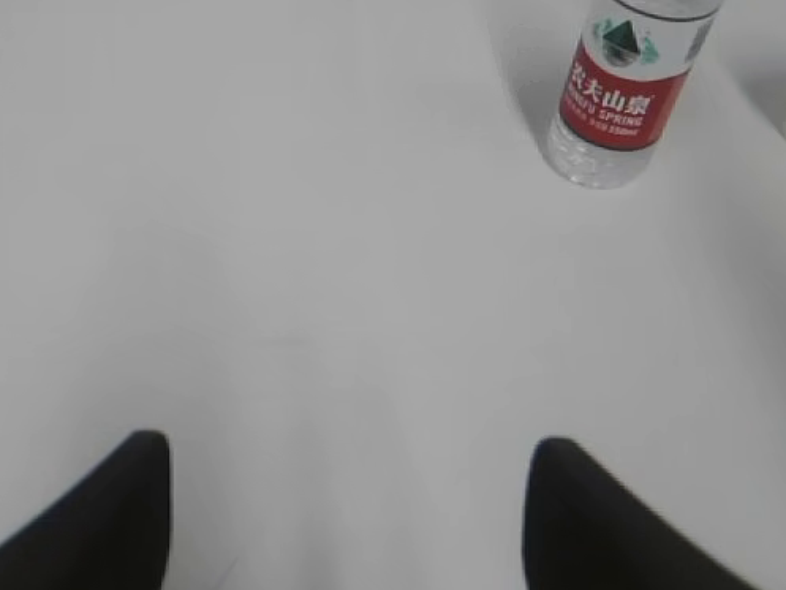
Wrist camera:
the bottle at 630,62 L/R of the jaws	right
jaw tips to the bottle at 630,62 forward along the gripper's axis (cm)	30.8
vertical TCP jog to the bottle at 630,62 in wrist frame (cm; positive means up)	2.6
